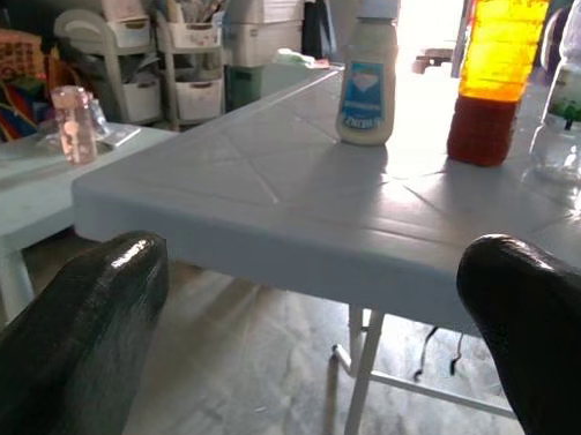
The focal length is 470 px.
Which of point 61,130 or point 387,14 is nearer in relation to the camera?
point 387,14

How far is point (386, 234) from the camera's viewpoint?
12.65 inches

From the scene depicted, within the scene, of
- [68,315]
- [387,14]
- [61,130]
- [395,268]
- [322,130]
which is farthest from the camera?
[61,130]

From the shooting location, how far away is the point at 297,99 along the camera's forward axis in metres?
0.718

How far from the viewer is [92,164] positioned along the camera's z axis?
122.5cm

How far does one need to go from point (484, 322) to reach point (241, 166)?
0.359 m

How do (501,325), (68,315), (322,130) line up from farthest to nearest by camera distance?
1. (322,130)
2. (501,325)
3. (68,315)

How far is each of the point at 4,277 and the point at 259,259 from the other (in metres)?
0.809

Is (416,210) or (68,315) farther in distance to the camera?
(416,210)

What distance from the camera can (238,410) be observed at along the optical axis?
1084mm

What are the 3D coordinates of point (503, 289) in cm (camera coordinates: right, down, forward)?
(3.9, 1.3, 8.6)

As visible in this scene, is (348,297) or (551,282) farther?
(348,297)

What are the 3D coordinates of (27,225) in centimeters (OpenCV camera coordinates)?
(-51.9, 1.6, 92.4)

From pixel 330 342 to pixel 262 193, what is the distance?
1.005m

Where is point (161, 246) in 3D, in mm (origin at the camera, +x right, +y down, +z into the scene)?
(-27, 6, 99)

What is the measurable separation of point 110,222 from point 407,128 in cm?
36.9

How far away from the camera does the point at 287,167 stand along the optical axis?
1.430 feet

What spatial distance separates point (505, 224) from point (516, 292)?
0.946 feet

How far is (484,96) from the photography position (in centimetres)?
43.6

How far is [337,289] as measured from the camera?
30.8 centimetres

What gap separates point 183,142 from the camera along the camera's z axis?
0.497 m

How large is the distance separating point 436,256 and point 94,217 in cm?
25.6

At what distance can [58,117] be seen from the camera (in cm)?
118.8
